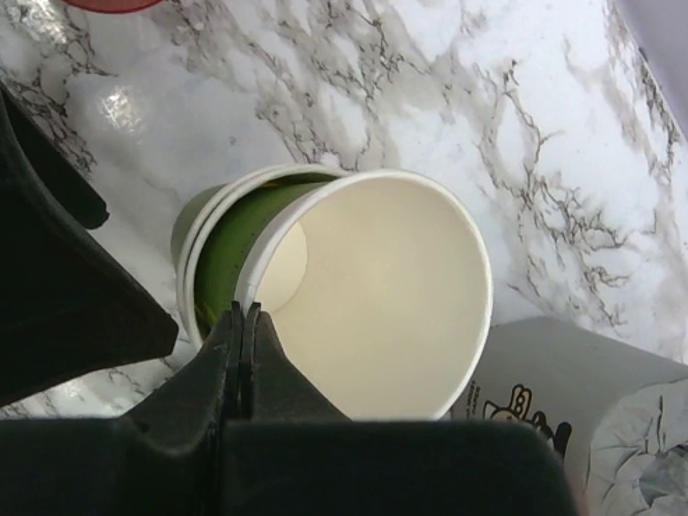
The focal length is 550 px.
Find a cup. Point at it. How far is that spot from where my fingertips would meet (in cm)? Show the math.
Where the fingertips would meet: pixel (247, 322), depth: about 14.9 cm
Cup: pixel (367, 264), depth: about 21.2 cm
Forward = object depth - fingertip depth = 21.2 - 14.9 = 6.3 cm
Right of the fingertips: about 4.4 cm
Down from the fingertips: about -1.4 cm
Distance = sqrt(forward^2 + right^2 + down^2) = sqrt(6.3^2 + 4.4^2 + (-1.4)^2) = 7.8 cm
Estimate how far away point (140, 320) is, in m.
0.163
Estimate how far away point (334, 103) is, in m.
0.321
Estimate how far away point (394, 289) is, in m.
0.205
